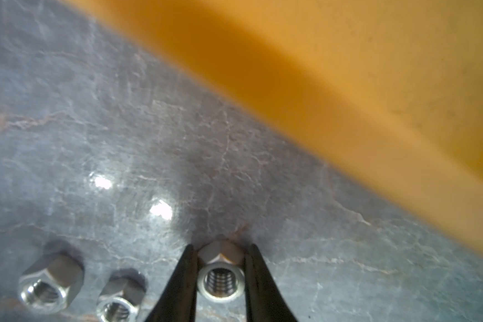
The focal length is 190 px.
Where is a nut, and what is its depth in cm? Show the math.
Position in the image: (50, 283)
Edges: (30, 267), (71, 301)
Size in pixels = √((71 − 30)² + (301 − 267)²) = 53 px
Physical size ≈ 2.7 cm
Depth = focal length × physical size / size in pixels = 190 × 2.7 / 53 = 9.7 cm
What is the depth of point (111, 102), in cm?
7.7
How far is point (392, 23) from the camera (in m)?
0.068
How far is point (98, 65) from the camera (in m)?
0.074
